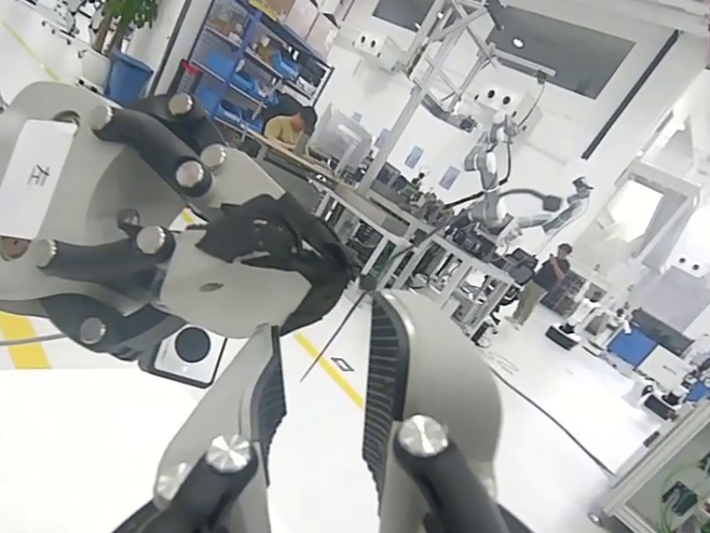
distance camera the white label near (42, 144)
Give it in inches. Format: JSON
=> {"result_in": 5.7}
Length of the white label near (42, 144), in inches? Format: JSON
=> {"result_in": 1.5}
